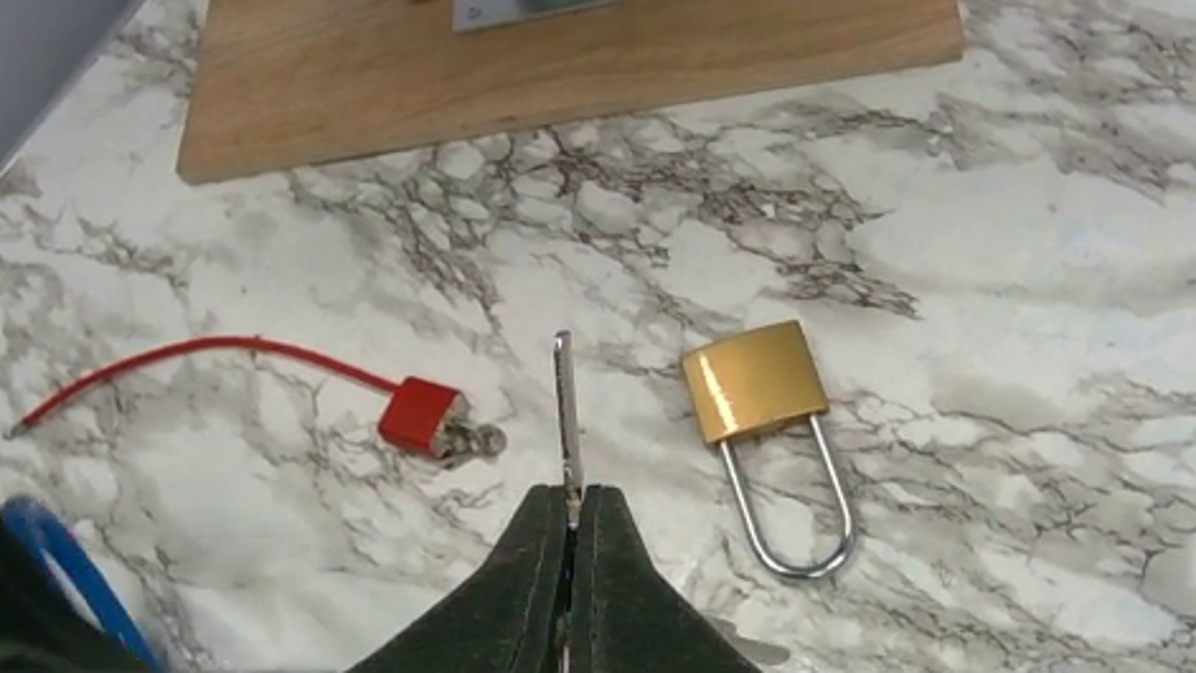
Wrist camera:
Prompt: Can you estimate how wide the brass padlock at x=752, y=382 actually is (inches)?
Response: 2 in

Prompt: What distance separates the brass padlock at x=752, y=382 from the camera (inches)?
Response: 18 in

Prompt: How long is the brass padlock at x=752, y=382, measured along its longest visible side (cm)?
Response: 11 cm

